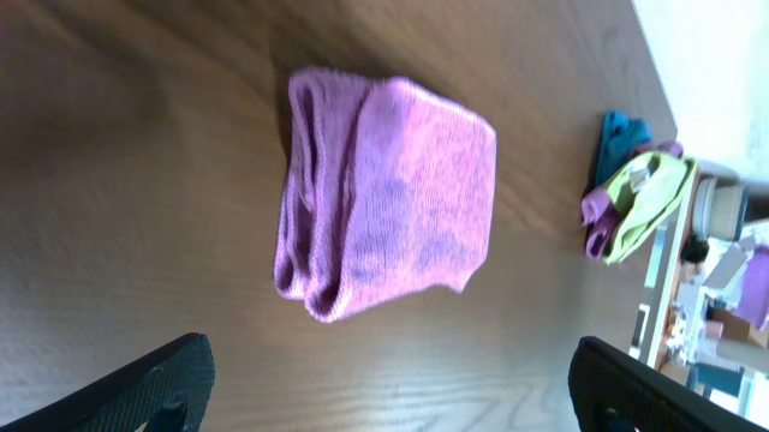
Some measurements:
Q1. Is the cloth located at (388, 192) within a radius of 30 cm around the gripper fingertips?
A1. Yes.

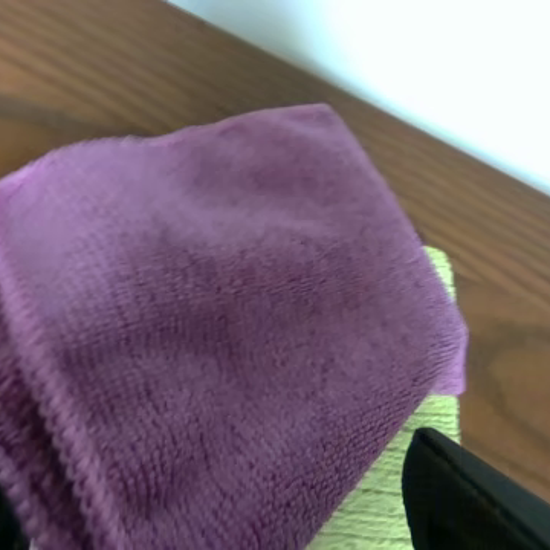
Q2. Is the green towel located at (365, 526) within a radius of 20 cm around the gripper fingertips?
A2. Yes.

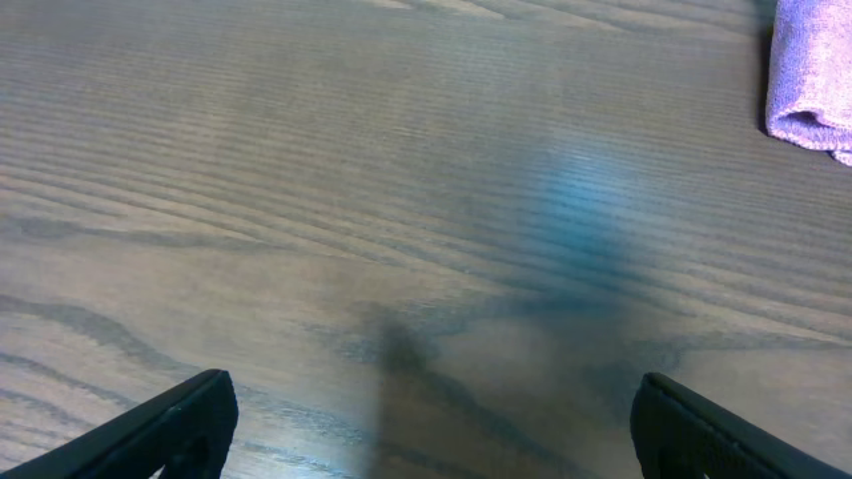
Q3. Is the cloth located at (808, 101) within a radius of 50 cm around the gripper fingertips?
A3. Yes.

